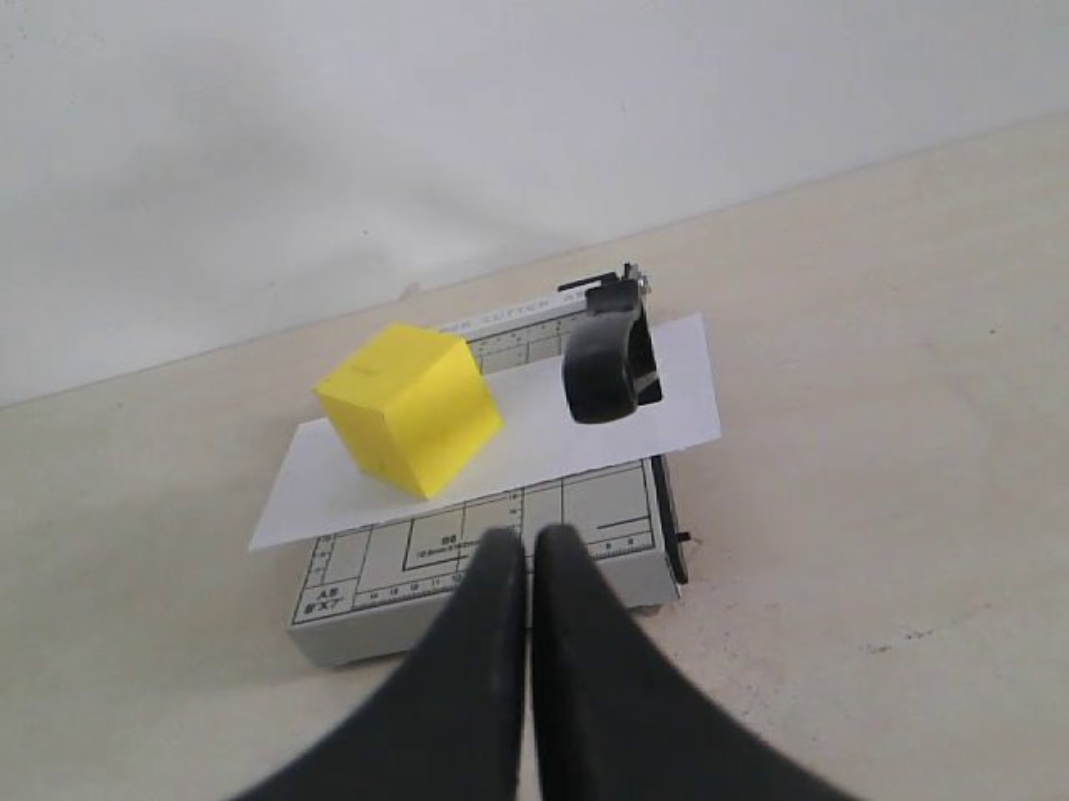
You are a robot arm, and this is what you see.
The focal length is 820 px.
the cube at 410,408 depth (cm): 39
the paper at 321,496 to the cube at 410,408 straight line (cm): 9
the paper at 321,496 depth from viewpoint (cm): 45
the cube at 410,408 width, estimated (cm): 8
